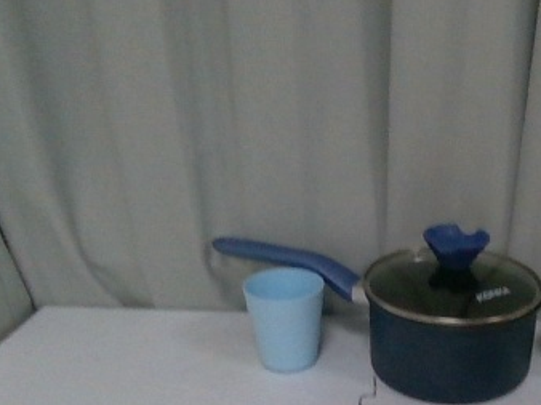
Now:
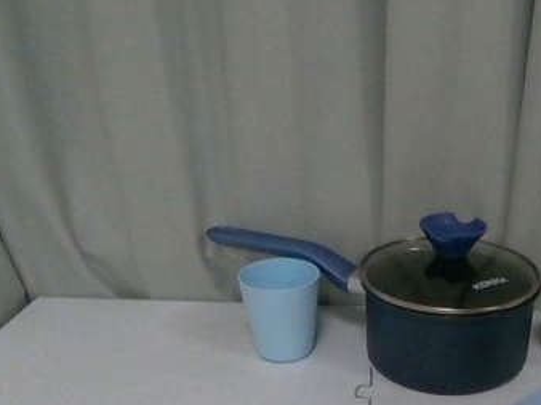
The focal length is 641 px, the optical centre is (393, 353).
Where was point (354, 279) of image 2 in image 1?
[358, 289]
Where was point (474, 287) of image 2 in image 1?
[477, 298]
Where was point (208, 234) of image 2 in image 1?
[213, 244]
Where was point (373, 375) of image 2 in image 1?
[377, 385]
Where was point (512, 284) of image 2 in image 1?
[516, 294]
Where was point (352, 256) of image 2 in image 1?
[356, 267]
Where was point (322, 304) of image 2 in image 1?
[326, 314]
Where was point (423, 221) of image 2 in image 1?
[426, 232]
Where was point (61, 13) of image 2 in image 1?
[70, 27]
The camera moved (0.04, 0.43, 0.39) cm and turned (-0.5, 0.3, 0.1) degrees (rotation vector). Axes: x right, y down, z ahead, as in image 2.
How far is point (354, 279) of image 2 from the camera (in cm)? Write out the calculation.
Same point in image 1: (358, 289)
Lens distortion: small
Without the rotation = (358, 289) rotated by (0.5, -0.3, -0.1) degrees = (354, 283)
Parallax in y = 283 - 279 = 4 px, too small to triangulate
Depth ≈ 62.0 cm
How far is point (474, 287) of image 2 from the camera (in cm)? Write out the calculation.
Same point in image 1: (477, 298)
Lens distortion: small
Without the rotation = (477, 298) rotated by (0.5, -0.3, -0.1) degrees = (474, 292)
Parallax in y = 292 - 287 = 5 px, too small to triangulate
Depth ≈ 55.2 cm
